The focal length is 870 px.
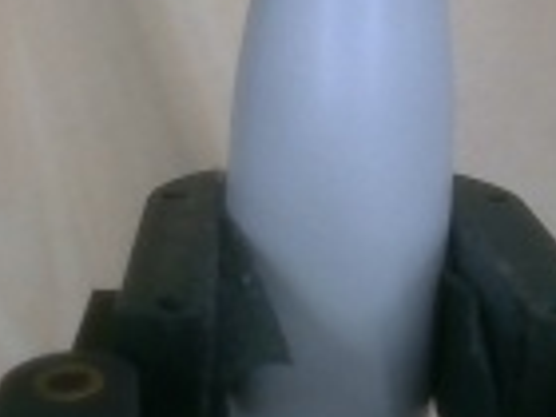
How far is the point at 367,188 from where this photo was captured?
0.08m

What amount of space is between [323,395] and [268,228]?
0.02m

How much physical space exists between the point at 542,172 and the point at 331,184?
109mm

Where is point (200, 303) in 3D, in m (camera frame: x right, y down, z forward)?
(-0.007, 0.008, 0.074)

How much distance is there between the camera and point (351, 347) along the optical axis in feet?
0.29

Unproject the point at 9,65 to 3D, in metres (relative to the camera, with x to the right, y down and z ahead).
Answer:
(-0.058, -0.031, 0.183)

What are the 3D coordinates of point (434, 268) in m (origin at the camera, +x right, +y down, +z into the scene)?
(0.016, 0.006, 0.089)

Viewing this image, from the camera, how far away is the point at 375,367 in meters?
0.09

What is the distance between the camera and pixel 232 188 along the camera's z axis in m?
0.09

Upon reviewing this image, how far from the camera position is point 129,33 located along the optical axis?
0.603 feet

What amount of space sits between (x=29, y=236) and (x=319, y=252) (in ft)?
0.35

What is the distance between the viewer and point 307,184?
0.08 meters

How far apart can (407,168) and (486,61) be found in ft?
0.35

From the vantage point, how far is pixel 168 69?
0.599ft

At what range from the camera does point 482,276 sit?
85 millimetres

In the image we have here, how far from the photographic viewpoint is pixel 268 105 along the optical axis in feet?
0.27
